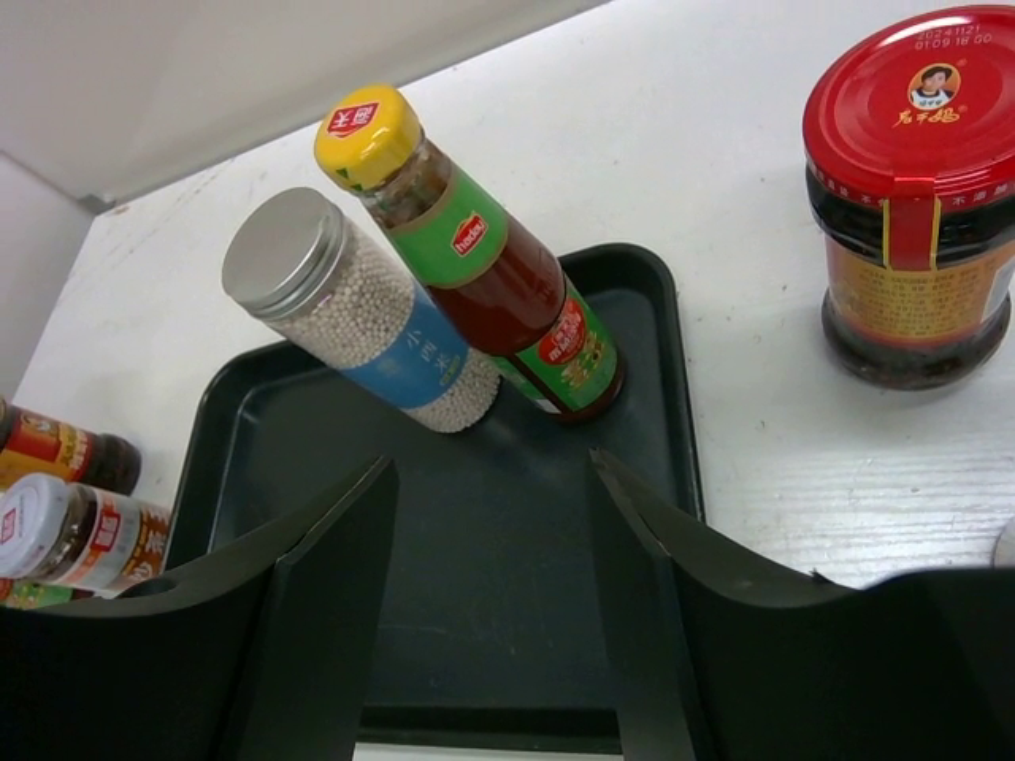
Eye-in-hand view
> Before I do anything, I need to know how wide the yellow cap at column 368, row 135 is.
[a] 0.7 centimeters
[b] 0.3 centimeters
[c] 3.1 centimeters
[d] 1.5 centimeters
[c] 3.1 centimeters
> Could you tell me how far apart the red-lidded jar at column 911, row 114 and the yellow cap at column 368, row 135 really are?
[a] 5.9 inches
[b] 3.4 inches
[a] 5.9 inches
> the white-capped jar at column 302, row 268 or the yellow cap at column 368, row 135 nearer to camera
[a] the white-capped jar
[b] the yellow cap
[b] the yellow cap
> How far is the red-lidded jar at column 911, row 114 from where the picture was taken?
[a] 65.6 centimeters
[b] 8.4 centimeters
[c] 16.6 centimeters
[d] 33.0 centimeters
[c] 16.6 centimeters
